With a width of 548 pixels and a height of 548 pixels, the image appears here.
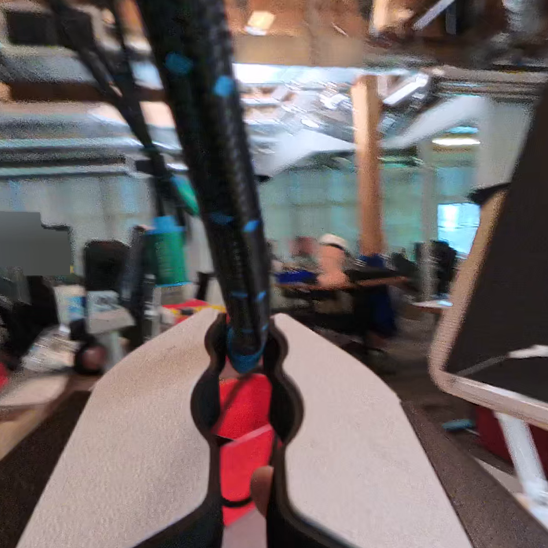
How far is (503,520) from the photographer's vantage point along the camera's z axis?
0.222 feet

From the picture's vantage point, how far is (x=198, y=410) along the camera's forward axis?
3.48 inches

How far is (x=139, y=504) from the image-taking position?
6.5 centimetres

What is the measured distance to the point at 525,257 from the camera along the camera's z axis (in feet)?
1.59

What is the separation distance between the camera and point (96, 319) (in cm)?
35.2

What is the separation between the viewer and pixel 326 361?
0.342 feet
